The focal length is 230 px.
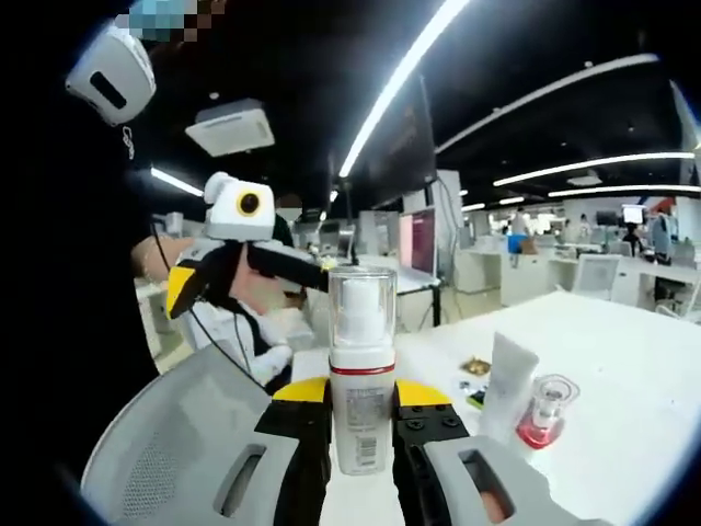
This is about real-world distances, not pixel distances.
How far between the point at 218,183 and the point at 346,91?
2.735 metres

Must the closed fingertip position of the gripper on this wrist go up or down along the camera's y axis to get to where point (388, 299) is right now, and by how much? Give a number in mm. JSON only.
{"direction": "up", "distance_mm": 44}

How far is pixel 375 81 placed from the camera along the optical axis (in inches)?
74.74

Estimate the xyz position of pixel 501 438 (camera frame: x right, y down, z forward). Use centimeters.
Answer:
(12.9, 15.6, 14.8)

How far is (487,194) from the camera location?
5.142 meters

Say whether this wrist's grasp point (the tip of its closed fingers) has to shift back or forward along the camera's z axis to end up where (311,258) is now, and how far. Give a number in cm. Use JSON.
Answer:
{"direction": "forward", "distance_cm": 12.2}

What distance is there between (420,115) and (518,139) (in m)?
4.026

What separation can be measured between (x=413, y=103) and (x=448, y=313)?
2.744m

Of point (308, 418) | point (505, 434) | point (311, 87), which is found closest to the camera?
point (308, 418)

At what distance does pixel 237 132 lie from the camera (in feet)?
6.820

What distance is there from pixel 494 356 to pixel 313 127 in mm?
3484

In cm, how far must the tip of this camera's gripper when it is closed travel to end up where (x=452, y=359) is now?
42.4

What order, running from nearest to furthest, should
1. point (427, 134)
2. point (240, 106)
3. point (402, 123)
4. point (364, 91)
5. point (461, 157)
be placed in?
point (427, 134) < point (402, 123) < point (240, 106) < point (364, 91) < point (461, 157)

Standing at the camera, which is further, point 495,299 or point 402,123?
point 495,299

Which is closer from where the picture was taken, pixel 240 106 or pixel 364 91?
pixel 240 106

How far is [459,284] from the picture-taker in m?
3.744

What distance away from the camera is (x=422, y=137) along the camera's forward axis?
54.8 cm

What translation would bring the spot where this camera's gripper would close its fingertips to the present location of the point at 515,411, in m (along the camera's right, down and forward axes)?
(0.119, 0.064, 0.014)

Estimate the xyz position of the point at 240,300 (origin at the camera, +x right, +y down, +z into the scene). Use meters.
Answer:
(-0.162, 0.036, 0.270)

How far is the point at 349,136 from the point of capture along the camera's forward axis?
3.166m

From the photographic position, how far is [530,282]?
2.232m

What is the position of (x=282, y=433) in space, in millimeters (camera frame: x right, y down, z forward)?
(-27, 52, 59)

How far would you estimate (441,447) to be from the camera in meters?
0.053

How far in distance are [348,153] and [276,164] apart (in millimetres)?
1400

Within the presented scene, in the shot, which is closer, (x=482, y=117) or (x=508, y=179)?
(x=482, y=117)

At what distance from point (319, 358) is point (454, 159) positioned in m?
4.969

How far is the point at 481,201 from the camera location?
521.7cm
